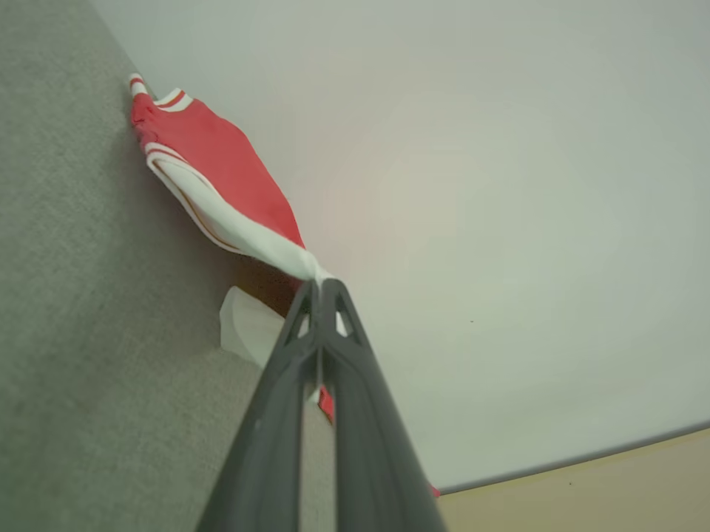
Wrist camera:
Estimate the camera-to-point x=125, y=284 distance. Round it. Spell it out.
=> Twelve centimetres.
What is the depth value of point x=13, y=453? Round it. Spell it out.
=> Seven centimetres.
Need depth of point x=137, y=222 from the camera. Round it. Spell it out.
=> Thirteen centimetres.
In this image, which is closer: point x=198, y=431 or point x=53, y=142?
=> Point x=53, y=142.
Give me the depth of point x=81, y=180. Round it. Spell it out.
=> Eleven centimetres.
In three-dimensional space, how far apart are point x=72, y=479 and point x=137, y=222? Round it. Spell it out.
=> Nine centimetres.
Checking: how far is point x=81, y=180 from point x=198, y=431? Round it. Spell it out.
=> Ten centimetres.
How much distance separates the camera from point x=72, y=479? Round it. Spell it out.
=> Eight centimetres.
